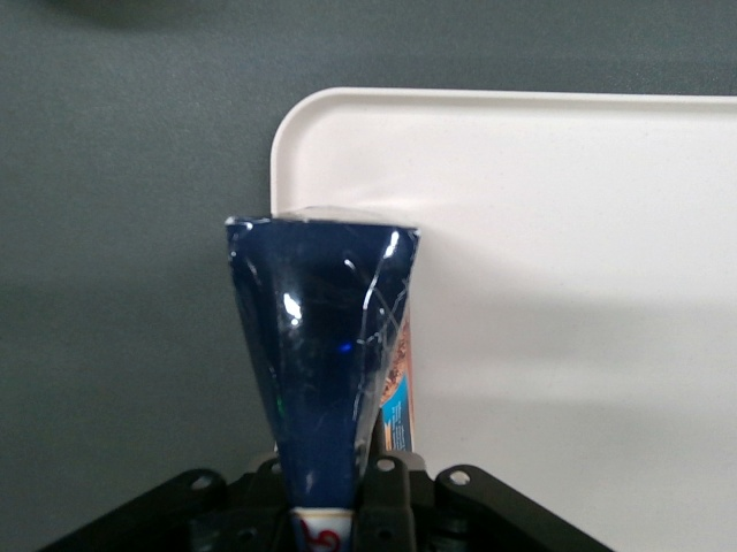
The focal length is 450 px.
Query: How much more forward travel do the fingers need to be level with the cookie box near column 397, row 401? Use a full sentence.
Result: The fingertips would draw level with the cookie box near column 397, row 401 after a forward move of 0.6 in.
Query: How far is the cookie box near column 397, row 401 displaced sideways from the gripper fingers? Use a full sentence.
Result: Measured sideways from the fingers, the position of the cookie box near column 397, row 401 is 0.9 in to the right.
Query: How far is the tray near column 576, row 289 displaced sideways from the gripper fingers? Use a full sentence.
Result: The sideways correction needed to align the end effector with the tray near column 576, row 289 is 4.4 in to the right.
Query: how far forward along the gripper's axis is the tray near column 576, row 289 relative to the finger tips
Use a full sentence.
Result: The along-axis distance from the fingertips to the tray near column 576, row 289 works out to 2.3 in.
